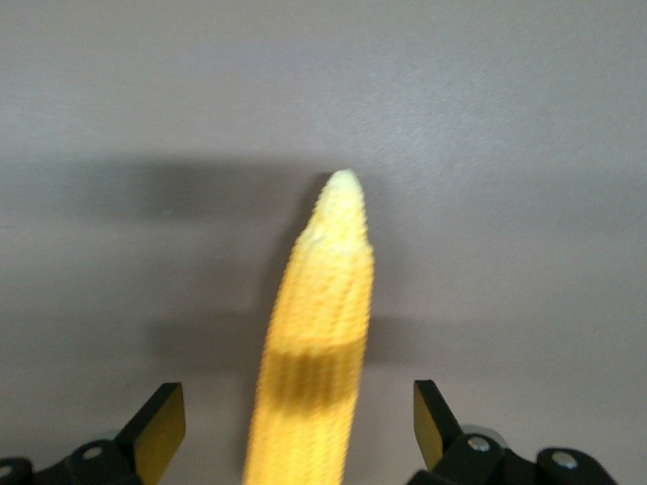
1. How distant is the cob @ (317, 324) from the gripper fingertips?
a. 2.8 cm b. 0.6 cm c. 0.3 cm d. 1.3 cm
a.
